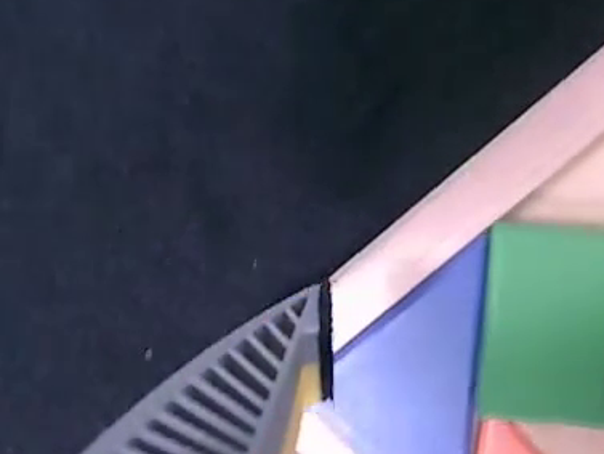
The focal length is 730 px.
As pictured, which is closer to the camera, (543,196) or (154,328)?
(543,196)

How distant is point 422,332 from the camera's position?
13.6 centimetres

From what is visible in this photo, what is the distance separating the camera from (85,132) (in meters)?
0.14

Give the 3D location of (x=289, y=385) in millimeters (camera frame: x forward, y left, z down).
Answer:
(105, 2, 22)

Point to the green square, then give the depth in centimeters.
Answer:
(561,321), 13.0 centimeters

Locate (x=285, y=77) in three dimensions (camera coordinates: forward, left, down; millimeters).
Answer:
(134, 3, -27)

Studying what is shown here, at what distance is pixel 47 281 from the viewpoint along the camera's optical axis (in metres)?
0.15

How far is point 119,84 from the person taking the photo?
0.14 m

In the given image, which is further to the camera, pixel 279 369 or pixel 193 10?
pixel 193 10

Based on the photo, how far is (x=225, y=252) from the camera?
0.15 meters

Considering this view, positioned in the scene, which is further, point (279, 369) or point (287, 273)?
point (287, 273)

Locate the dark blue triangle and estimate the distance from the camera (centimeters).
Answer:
(409, 376), 13.9 centimeters

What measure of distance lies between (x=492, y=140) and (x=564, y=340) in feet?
0.13

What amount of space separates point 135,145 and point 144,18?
24mm

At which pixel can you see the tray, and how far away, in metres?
(593, 81), 0.118 metres

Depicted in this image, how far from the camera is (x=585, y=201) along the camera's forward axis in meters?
0.12

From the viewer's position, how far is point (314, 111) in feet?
0.44

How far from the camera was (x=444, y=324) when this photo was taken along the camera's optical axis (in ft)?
0.44

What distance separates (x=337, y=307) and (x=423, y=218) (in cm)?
2.4
